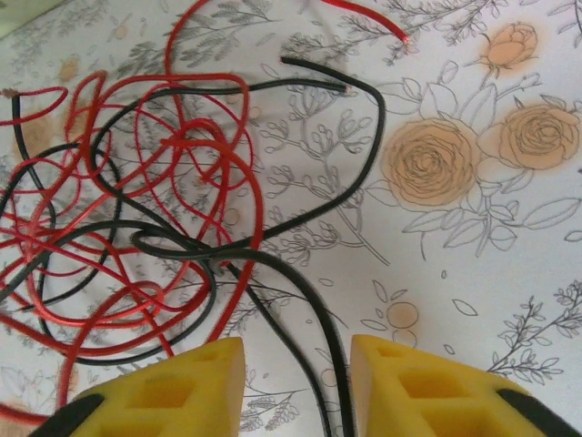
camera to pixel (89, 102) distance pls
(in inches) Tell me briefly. The camera is 9.0 inches from pixel (89, 102).
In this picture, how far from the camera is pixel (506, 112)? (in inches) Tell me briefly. Pixel (506, 112) sits about 5.6 inches away.
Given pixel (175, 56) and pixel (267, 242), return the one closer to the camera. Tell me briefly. Should be pixel (267, 242).
